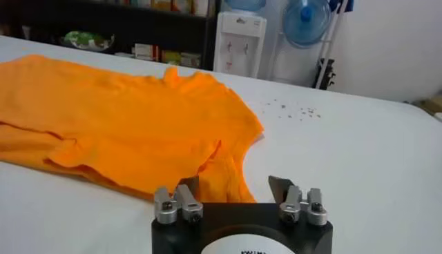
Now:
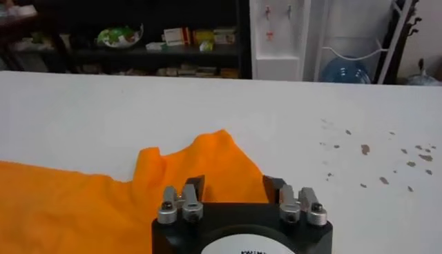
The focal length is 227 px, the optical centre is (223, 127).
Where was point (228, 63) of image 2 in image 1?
hidden
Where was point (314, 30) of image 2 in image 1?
[263, 69]
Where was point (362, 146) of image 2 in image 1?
[282, 105]
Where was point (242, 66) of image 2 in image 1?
hidden
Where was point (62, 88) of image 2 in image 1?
[68, 55]
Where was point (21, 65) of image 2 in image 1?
out of view
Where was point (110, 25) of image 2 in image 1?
[79, 29]
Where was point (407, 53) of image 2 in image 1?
hidden
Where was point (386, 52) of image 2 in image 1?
hidden
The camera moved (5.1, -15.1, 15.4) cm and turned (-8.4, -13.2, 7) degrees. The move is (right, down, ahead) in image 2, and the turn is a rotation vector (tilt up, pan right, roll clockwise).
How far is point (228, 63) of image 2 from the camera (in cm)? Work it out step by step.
Same point in image 1: hidden, so can't triangulate
Depth ≈ 172.5 cm
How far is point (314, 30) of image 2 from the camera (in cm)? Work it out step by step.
Same point in image 1: (263, 69)
Lens distortion: small
Without the rotation = (263, 69) rotated by (8.4, 13.2, -7) degrees = (313, 18)
Disparity in y = 18 − 30 = -12 px
Pixels from centre = 18 − 127 = -109 px
Depth = (focal length × move down − pixels from centre × move ahead) / disparity = (227 × (-15.1) − (-109) × 15.4) / (-12) = (-3427.7 − (-1678.6)) / (-12) = -1749.1 / (-12) = 145.8 cm
